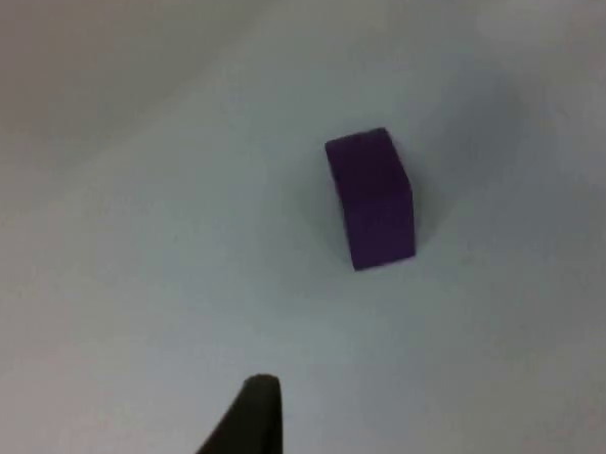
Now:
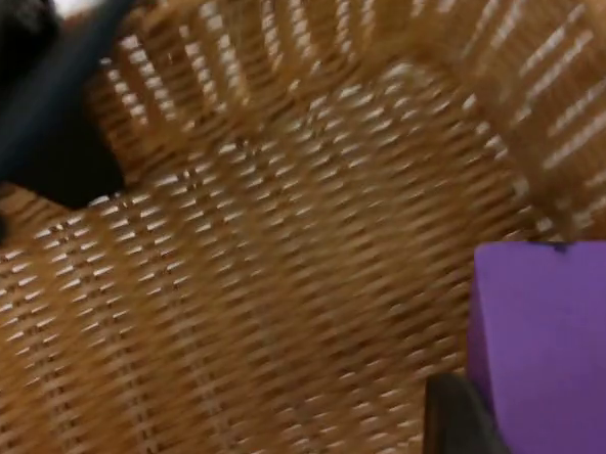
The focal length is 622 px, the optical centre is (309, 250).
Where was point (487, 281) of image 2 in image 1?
moved
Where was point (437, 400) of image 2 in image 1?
on the gripper
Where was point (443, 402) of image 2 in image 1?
on the gripper
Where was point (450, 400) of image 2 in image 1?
on the gripper
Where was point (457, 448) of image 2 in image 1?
on the gripper
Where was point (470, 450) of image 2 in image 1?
on the gripper
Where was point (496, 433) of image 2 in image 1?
on the gripper
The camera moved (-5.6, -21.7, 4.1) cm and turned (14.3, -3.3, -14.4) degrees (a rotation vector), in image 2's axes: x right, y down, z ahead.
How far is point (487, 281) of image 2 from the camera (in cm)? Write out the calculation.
Same point in image 1: it moved, so can't triangulate
Estimated depth ≈ 11.3 cm
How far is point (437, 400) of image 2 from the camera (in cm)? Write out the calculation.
Same point in image 1: it moves with the camera, so can't triangulate
Estimated depth ≈ 10.5 cm
